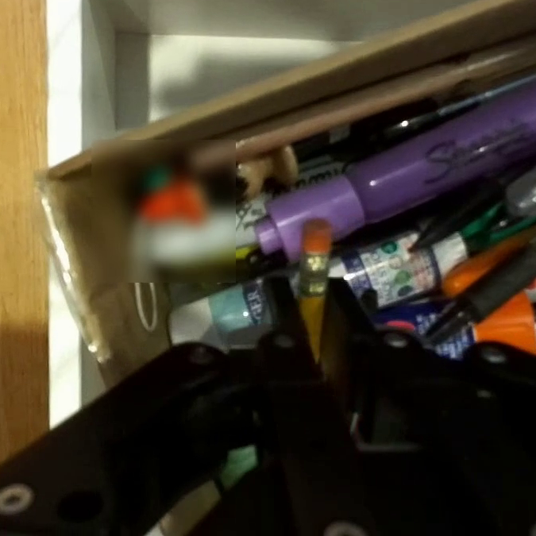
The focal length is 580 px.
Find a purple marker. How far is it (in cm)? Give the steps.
Pixel: (483, 142)
Endpoints: (471, 110), (497, 171)
Span in the image = √((497 − 471)² + (171 − 110)²) = 66 px
Physical span ≈ 1.7 cm
Distance = focal length × physical span ÷ span in the image = 580 × 1.7 ÷ 66 = 14.9 cm
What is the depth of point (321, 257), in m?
0.154
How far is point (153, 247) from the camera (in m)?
0.172
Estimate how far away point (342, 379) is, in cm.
14.3
